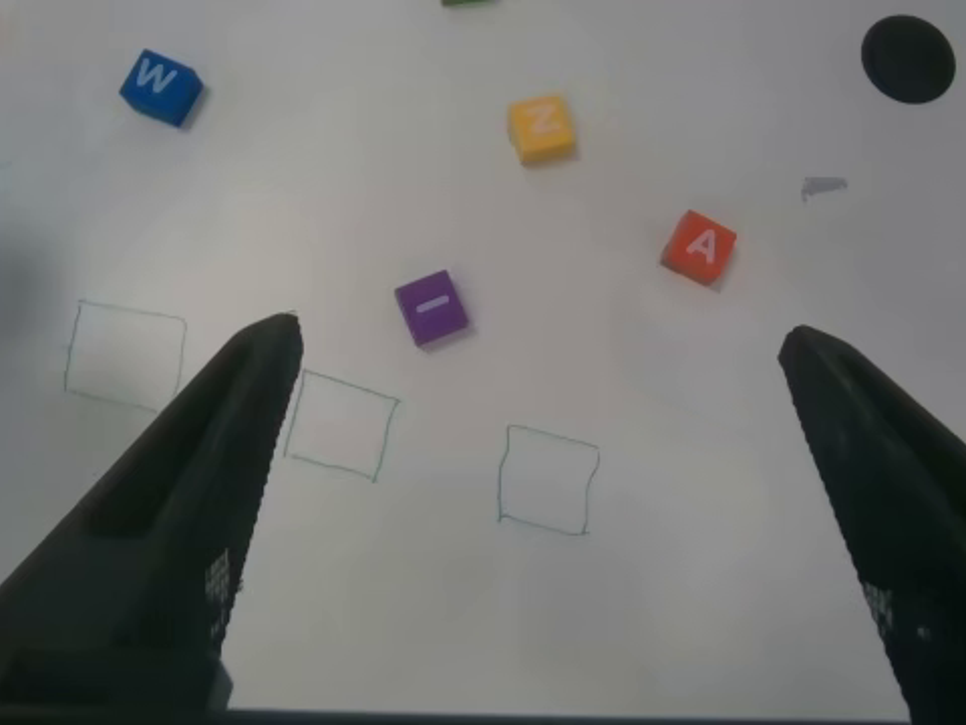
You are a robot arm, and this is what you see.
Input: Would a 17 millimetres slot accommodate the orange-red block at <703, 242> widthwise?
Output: Nope.
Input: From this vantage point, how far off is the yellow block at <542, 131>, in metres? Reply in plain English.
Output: From the viewpoint of this photo, the yellow block at <542, 131> is 0.36 metres away.
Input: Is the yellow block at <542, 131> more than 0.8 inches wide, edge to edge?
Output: Yep.
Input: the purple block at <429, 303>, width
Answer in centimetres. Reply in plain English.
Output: To fit around the purple block at <429, 303>, the fingers should spread 3 centimetres.
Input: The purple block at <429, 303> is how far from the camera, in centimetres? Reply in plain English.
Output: The distance between the lens and the purple block at <429, 303> is 34 centimetres.
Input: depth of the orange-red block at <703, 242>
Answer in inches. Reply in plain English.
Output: Looking through the camera, the orange-red block at <703, 242> is about 14 inches away.
